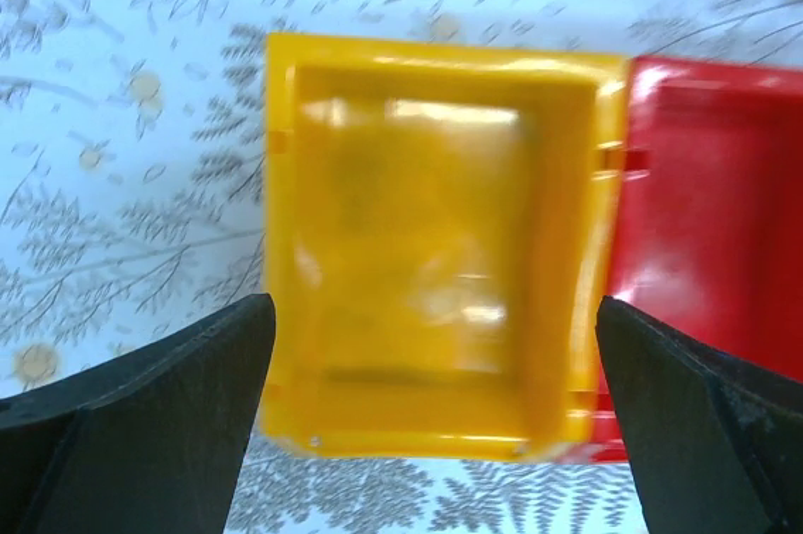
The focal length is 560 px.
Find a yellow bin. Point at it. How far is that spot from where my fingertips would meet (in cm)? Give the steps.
Where the fingertips would meet: pixel (436, 311), depth ≈ 14.9 cm
Yellow bin: pixel (444, 175), depth ≈ 26.2 cm
Ahead = object depth - fingertip depth = 26.2 - 14.9 = 11.3 cm
Right of the fingertips ≈ 0.3 cm
Down from the fingertips ≈ -5.0 cm
Straight-line distance = √(ahead² + right² + down²) = √(11.3² + 0.3² + (-5.0)²) = 12.4 cm
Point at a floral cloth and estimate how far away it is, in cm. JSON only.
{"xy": [139, 4], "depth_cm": 24.3}
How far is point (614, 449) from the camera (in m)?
0.225
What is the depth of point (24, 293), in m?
0.264
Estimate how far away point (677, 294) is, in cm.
28.0
